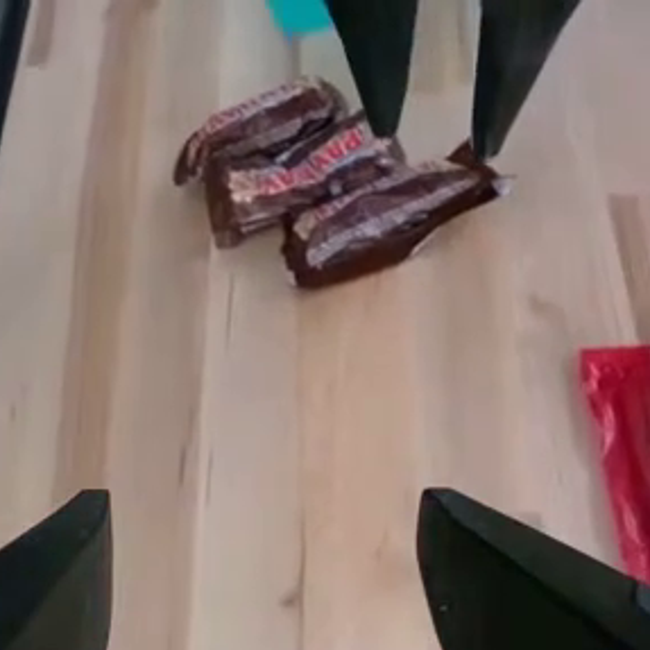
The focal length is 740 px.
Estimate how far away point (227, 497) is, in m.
0.309
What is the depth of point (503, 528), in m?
0.091
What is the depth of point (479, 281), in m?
0.313
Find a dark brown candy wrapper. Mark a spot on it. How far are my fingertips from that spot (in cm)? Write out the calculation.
Where the fingertips would meet: at (289, 529), depth: about 10.9 cm
Dark brown candy wrapper: at (277, 116), depth: about 35.5 cm
Forward = object depth - fingertip depth = 35.5 - 10.9 = 24.6 cm
Right of the fingertips: about 1.8 cm
Down from the fingertips: about -15.7 cm
Distance = sqrt(forward^2 + right^2 + down^2) = sqrt(24.6^2 + 1.8^2 + (-15.7)^2) = 29.2 cm
